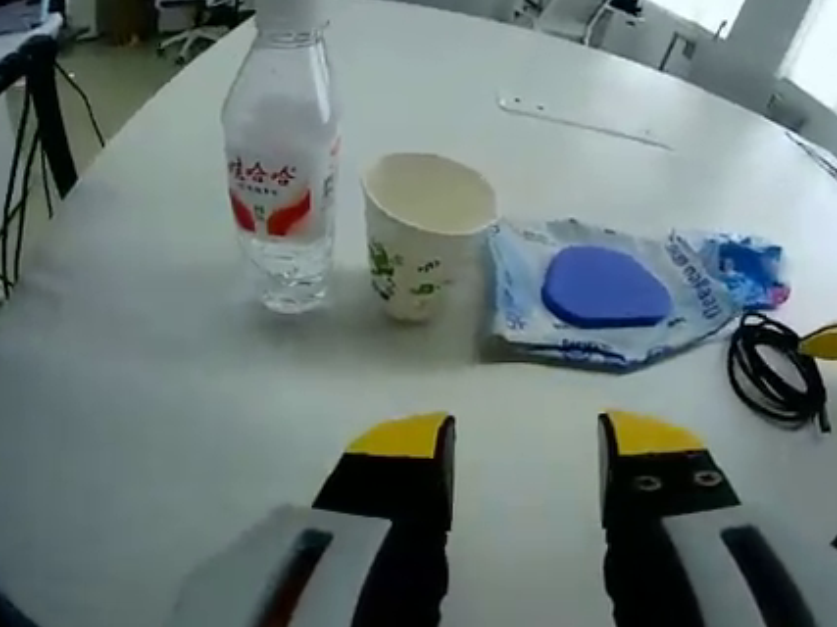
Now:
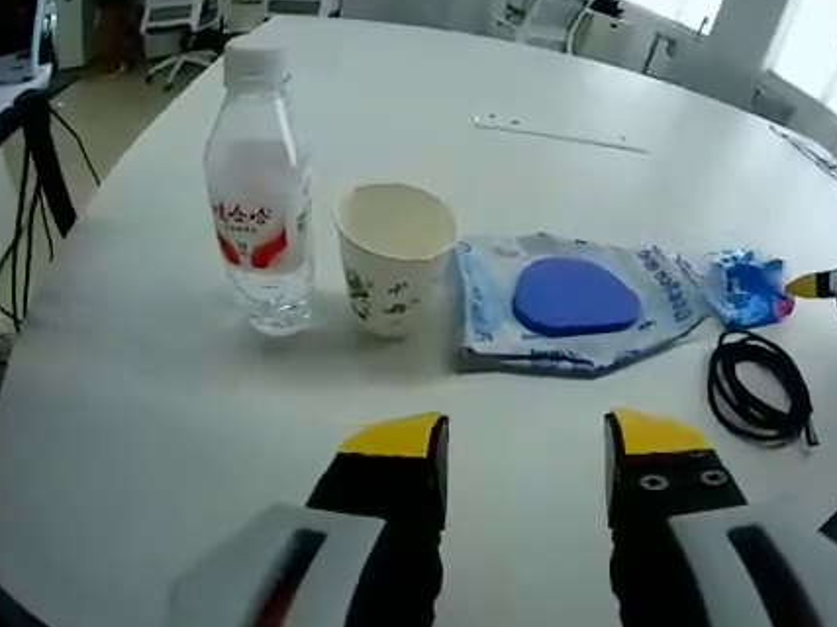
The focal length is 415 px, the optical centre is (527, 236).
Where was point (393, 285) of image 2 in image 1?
[423, 262]
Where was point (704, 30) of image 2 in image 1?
[722, 33]
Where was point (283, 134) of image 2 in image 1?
[315, 85]
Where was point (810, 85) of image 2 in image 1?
[825, 94]
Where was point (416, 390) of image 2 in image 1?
[440, 379]
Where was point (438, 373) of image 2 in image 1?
[464, 361]
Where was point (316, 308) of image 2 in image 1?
[332, 286]
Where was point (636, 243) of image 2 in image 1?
[664, 237]
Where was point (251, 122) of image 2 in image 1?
[281, 70]
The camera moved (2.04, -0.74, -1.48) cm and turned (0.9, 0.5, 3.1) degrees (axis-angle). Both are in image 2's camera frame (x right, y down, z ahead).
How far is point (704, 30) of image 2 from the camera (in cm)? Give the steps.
Same point in image 1: (722, 33)
Lens distortion: too large to triangulate
Depth by eye ~ 301.7 cm
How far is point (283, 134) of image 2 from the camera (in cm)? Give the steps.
Same point in image 1: (315, 85)
Lens distortion: too large to triangulate
Depth by eye ~ 16.0 cm
